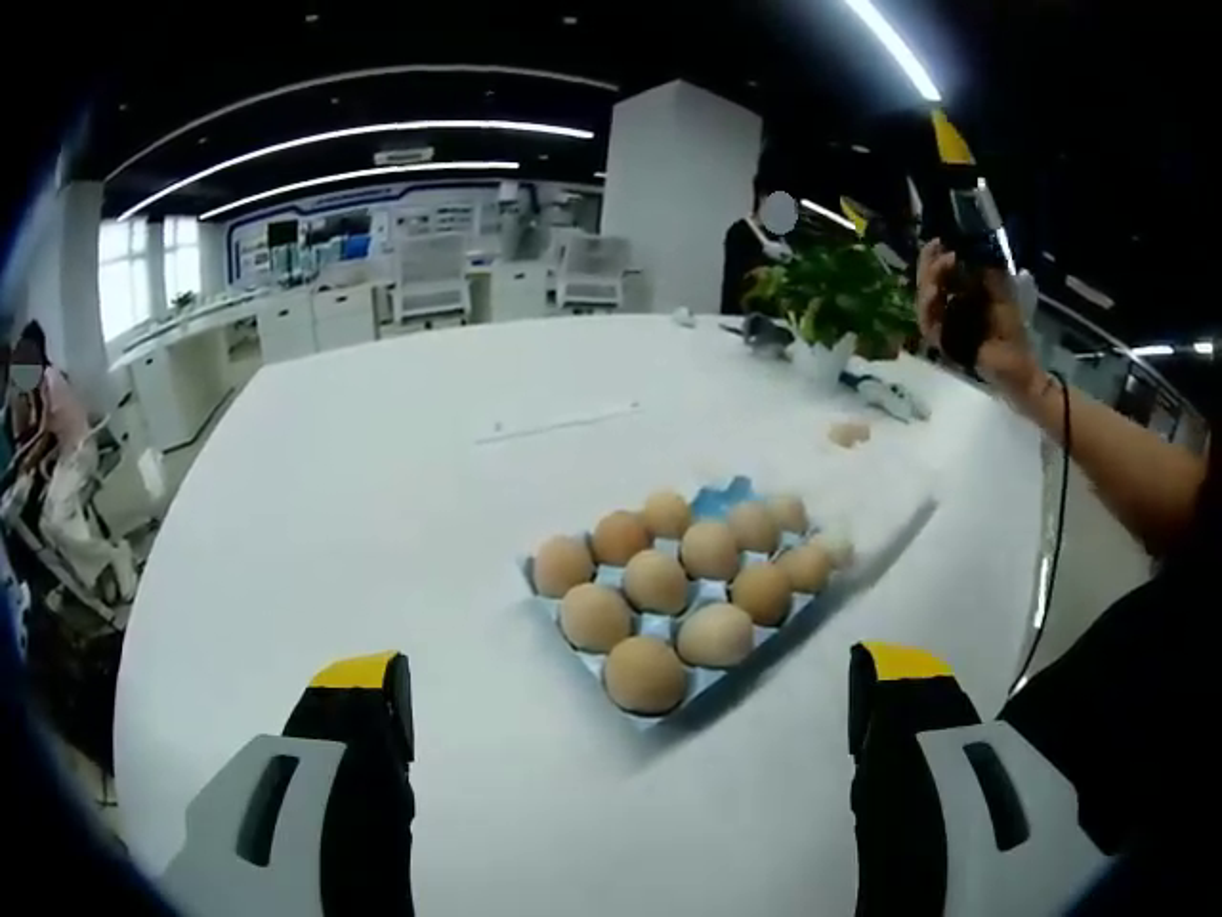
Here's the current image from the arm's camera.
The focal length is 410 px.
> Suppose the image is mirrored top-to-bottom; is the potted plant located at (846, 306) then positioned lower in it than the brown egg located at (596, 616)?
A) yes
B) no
A)
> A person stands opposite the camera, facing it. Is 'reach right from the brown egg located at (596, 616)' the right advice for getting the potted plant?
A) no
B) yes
A)
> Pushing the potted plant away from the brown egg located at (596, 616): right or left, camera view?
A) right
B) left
A)
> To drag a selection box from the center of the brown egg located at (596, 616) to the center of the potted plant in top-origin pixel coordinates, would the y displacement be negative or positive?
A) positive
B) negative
B)
